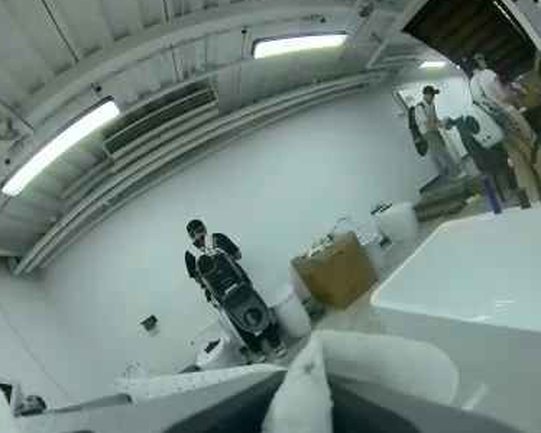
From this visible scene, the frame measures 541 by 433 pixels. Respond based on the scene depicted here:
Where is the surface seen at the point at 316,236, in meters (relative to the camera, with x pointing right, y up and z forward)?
(0.609, -0.263, 2.901)

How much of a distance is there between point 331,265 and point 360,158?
2092mm

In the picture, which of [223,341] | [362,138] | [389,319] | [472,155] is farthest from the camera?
[362,138]

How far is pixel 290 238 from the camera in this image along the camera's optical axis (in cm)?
283.3

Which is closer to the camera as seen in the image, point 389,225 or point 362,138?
point 389,225

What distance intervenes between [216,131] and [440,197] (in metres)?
3.130

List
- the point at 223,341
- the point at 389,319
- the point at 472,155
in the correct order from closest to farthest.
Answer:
the point at 389,319, the point at 223,341, the point at 472,155

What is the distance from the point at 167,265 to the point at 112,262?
71.4 centimetres

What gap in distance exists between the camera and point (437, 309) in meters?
0.476

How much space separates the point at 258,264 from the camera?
8.822 feet

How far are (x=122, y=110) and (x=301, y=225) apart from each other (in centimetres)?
232.0

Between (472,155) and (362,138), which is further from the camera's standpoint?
(362,138)

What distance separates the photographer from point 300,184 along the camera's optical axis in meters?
3.021

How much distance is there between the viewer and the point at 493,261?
499 mm

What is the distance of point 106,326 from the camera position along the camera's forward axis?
220.3cm

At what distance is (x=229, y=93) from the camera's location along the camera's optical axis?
2622mm

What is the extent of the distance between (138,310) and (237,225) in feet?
5.299

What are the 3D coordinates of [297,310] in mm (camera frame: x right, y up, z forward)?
(248, -907, 1971)

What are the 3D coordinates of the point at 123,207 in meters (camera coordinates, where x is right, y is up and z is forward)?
(-1.822, 0.172, 2.563)

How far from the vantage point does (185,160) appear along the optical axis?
9.069 feet

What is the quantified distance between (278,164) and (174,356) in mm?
2825

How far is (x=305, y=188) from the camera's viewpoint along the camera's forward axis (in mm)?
3020

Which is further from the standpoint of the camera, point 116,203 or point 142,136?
point 116,203
